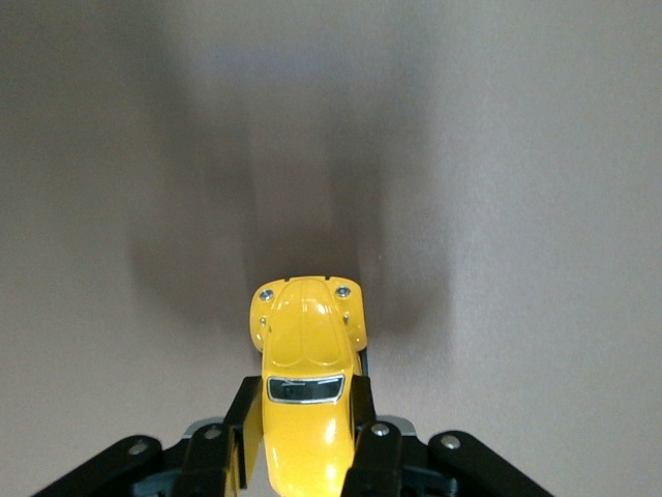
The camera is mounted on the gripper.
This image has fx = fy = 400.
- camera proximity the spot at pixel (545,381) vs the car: car
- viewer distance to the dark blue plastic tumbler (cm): dark blue plastic tumbler not found
